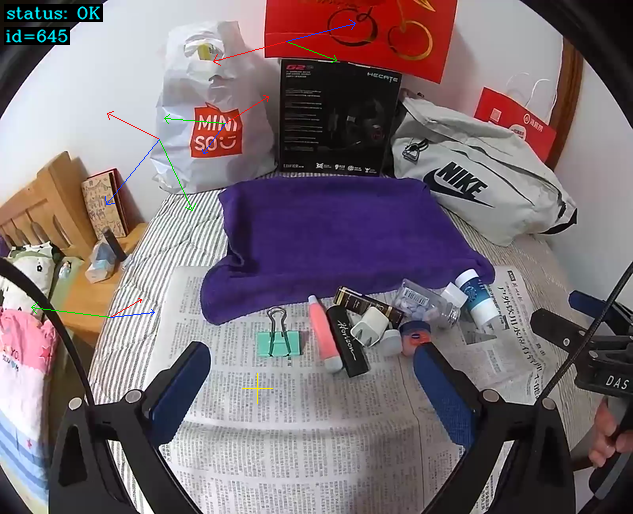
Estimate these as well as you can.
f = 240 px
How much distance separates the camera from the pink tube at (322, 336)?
About 237 millimetres
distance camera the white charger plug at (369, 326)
About 224 millimetres
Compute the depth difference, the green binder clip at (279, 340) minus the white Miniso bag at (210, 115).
About -54 millimetres
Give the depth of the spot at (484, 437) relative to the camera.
About 44 millimetres
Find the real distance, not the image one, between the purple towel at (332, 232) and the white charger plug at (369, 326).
About 163 millimetres
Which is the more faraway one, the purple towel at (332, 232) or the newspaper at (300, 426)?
The purple towel
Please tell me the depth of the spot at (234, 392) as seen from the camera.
About 203 millimetres
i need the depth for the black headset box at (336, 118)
About 366 millimetres
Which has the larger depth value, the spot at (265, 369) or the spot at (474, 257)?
The spot at (474, 257)
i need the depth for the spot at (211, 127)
About 295 millimetres
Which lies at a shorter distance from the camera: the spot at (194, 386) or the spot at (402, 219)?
The spot at (194, 386)
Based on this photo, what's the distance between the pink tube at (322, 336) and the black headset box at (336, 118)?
About 365 millimetres
